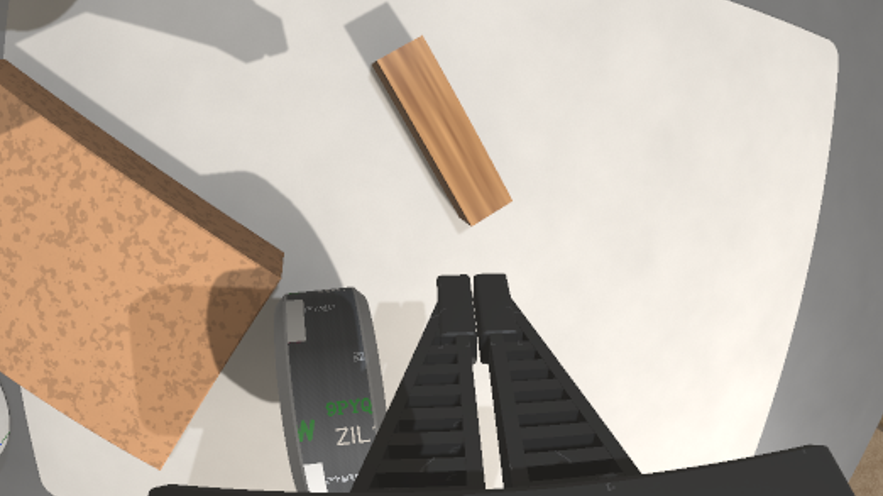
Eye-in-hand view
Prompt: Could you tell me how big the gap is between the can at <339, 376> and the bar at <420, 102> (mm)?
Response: roughly 53 millimetres

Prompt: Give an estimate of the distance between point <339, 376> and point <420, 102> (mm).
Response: roughly 110 millimetres

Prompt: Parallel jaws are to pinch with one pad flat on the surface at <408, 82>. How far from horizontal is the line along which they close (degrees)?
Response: roughly 90°

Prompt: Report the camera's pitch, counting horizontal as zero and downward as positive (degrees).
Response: roughly 70°

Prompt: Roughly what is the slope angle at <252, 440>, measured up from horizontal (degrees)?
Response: roughly 0°

